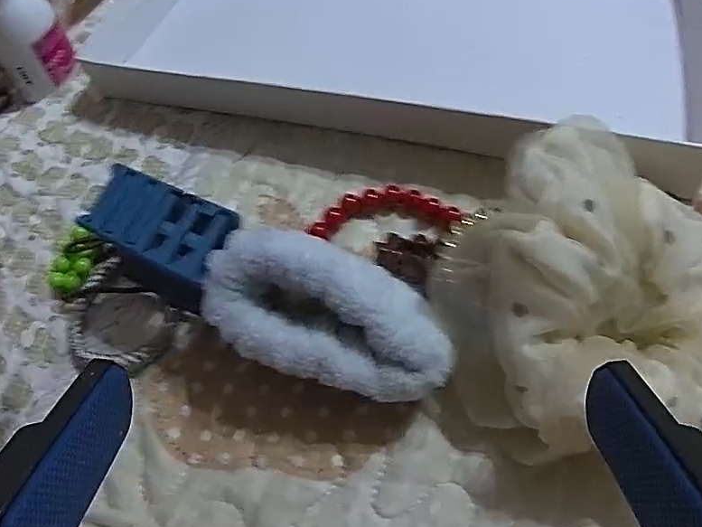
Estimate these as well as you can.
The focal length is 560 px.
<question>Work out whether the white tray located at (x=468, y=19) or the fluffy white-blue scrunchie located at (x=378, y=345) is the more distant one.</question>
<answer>white tray</answer>
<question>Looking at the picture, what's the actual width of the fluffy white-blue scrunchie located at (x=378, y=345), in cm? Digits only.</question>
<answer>4.1</answer>
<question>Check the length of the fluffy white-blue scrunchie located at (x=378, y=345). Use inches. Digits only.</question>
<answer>3.3</answer>
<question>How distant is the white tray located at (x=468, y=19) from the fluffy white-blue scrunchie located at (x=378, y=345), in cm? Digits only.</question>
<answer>20.4</answer>
